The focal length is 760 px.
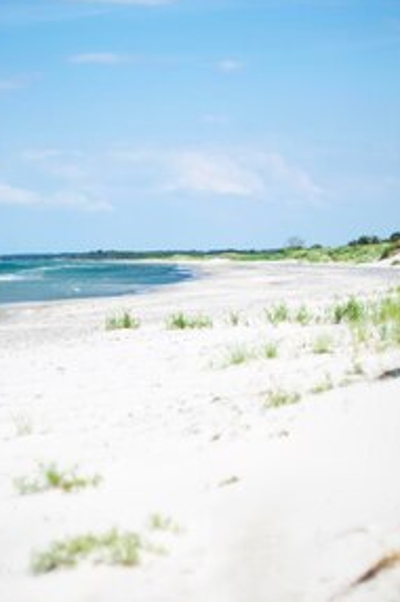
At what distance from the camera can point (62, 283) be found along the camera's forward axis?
4615 cm

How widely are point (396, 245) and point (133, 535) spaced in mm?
46882

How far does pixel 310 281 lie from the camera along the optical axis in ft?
106

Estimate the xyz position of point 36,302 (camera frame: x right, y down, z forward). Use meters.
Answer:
(-6.24, 0.06, 28.56)

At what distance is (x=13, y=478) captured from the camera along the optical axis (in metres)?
5.18

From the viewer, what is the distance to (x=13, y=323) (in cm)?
1994

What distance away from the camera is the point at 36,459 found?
572cm

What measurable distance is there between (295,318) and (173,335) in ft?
8.69

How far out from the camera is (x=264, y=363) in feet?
29.8

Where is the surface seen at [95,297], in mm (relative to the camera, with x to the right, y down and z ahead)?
(-4182, -108, 30081)

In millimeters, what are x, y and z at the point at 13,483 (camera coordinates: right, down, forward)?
(-1286, 1257, 5137)

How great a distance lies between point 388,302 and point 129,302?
55.1 ft

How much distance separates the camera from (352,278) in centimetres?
3166

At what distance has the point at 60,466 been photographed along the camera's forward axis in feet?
18.1

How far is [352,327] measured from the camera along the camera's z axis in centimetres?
1042
